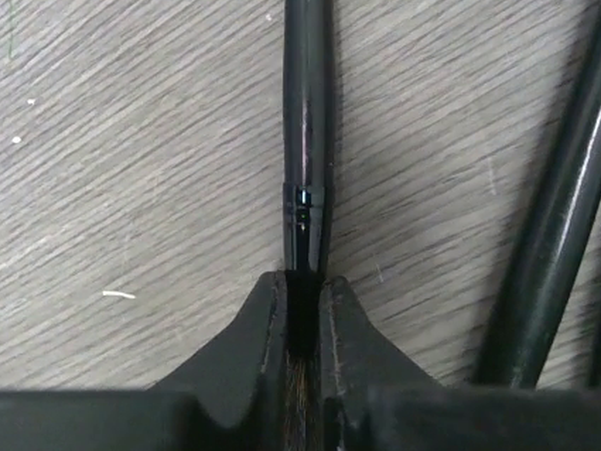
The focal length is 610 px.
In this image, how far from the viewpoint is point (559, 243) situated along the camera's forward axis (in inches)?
4.85

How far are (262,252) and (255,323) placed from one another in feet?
0.16

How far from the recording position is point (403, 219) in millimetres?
143

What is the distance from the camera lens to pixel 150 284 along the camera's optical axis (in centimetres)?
16.5

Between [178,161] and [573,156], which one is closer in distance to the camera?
[573,156]

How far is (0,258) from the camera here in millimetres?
177

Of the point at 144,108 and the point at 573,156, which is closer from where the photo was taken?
the point at 573,156

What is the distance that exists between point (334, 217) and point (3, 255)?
9.8 cm

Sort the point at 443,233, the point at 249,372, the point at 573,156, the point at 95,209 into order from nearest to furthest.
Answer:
the point at 249,372
the point at 573,156
the point at 443,233
the point at 95,209

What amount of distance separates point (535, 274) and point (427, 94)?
46mm

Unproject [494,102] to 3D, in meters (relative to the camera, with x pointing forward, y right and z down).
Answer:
(0.133, 0.043, -0.027)

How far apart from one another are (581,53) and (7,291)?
163 millimetres

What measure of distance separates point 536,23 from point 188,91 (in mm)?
82

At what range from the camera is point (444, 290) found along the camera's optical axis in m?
0.14

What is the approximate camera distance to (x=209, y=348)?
97mm

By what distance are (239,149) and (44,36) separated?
61mm

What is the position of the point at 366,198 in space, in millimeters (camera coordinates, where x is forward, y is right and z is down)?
(145, 16, -6)

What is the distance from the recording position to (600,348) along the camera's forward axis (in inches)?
5.05

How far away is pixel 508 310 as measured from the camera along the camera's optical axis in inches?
5.10

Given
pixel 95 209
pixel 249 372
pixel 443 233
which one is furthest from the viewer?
pixel 95 209

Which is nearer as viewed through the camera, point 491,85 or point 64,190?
point 491,85

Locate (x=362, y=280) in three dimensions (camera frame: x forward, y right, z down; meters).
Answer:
(0.149, 0.015, 0.013)

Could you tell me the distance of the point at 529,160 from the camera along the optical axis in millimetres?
133
